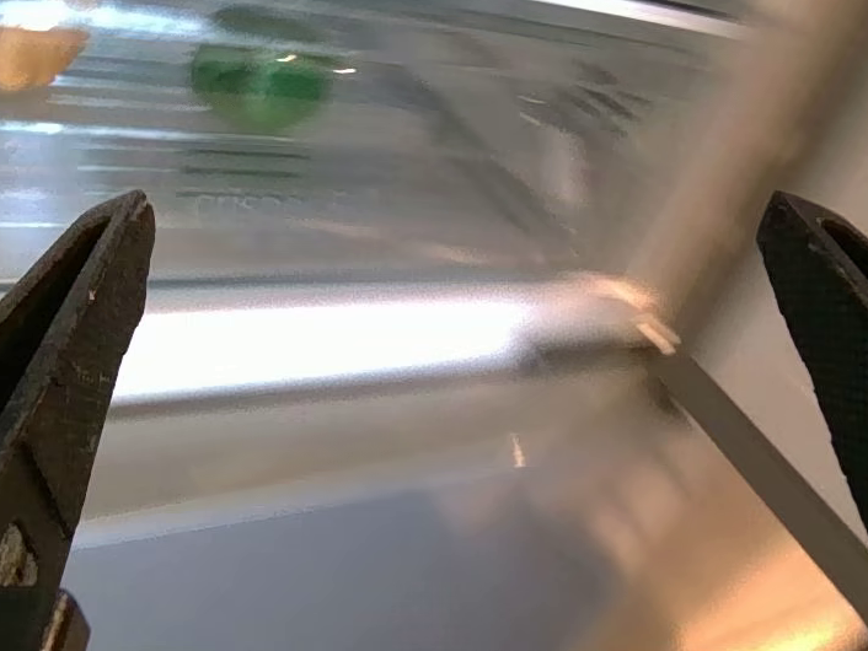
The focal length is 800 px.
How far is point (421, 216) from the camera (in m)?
0.418
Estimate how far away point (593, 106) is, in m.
0.430
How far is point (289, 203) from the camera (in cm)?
37.7
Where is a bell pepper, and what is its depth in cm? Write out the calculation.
Location: (257, 85)
Edge pixels: (203, 44), (323, 102)
Span in pixels = √((323 - 203)² + (102 - 44)²) = 133 px
Actual span ≈ 5.9 cm
Distance = focal length × actual span / span in pixels = 800 × 5.9 / 133 = 35.5 cm
